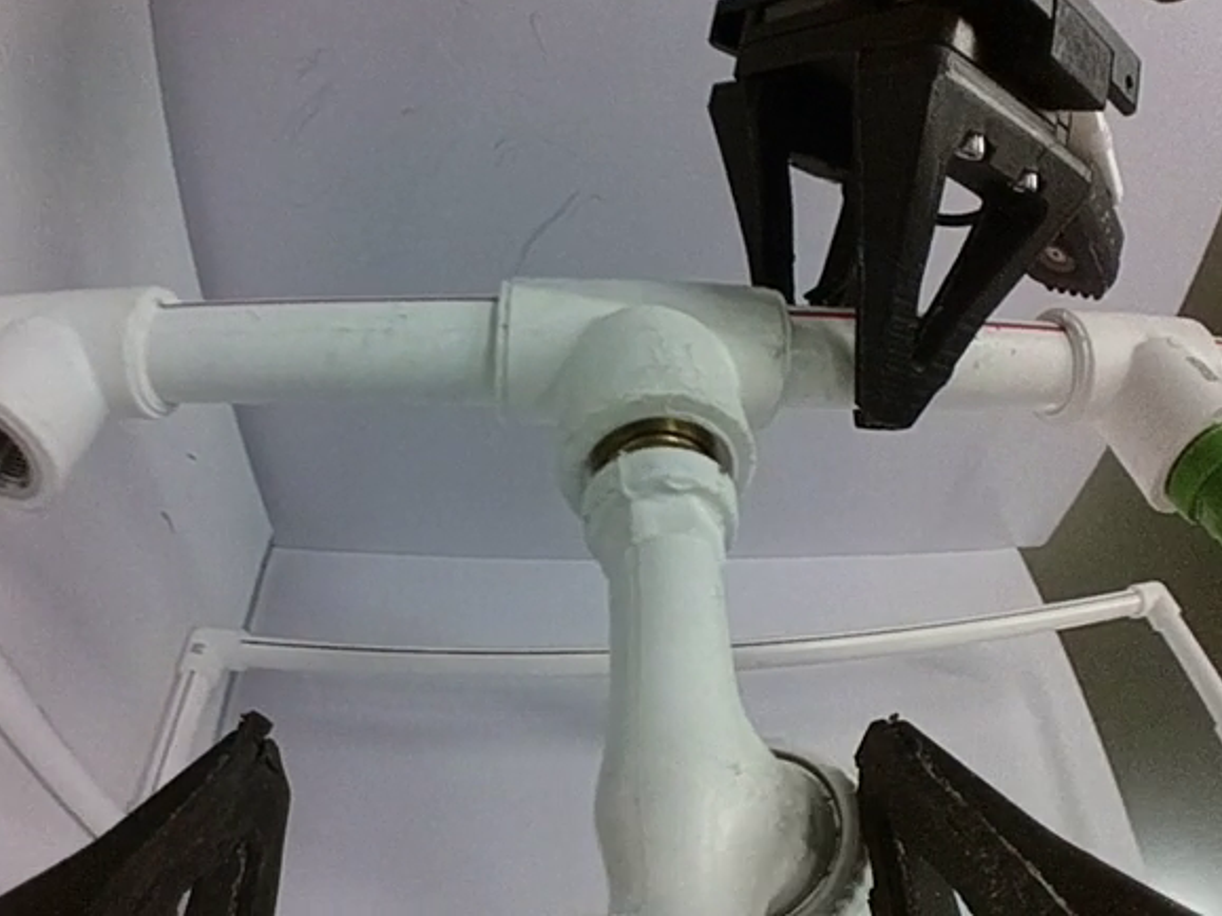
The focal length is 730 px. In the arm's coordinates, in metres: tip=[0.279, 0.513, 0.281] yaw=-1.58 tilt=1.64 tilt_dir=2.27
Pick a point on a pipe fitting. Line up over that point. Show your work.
Pipe fitting: pixel (55, 361)
Where the gripper would land: (583, 774)
Offset right in the image ≈ -0.045 m
Offset up in the image ≈ -0.073 m, after correcting for the viewing angle (in raw pixels, the point is above the landing spot)
Image right, in the arm's axes = (cos(yaw), sin(yaw)) = (cos(-1.58), sin(-1.58)) = (-0.009, -1.000)
Image up, in the arm's axes = (-sin(yaw), cos(yaw)) = (1.000, -0.009)
Move = offset right × image right + offset up × image up = -0.045 × (-0.009, -1.000) + (-0.073) × (1.000, -0.009) = (-0.073, 0.046) m
Goal = tip + move = (0.279, 0.513) + (-0.073, 0.046) = (0.206, 0.559) m
Distance to move = √((-0.073)² + 0.046²) = 0.086 m
Lined up to begin with (within 0.02 m)? 0.086 ≥ 0.02, so no
